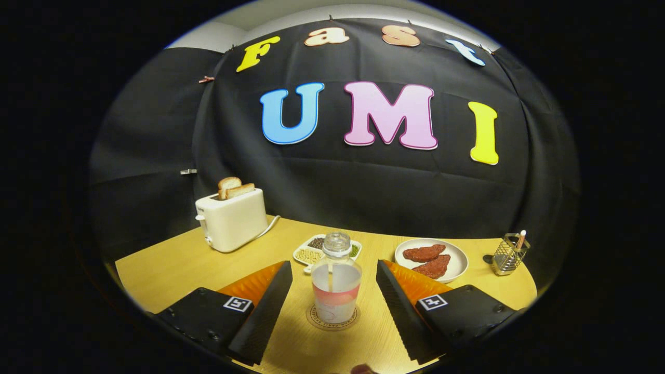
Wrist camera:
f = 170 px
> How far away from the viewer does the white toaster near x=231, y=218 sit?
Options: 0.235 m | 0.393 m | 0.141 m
0.393 m
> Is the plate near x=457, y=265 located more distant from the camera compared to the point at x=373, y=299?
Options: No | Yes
Yes
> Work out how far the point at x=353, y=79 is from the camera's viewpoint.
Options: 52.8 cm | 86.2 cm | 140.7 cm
52.8 cm
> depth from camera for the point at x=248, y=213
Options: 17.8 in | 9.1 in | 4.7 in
17.8 in
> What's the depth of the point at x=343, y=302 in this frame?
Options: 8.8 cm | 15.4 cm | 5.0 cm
15.4 cm
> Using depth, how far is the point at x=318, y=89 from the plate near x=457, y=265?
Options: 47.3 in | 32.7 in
32.7 in
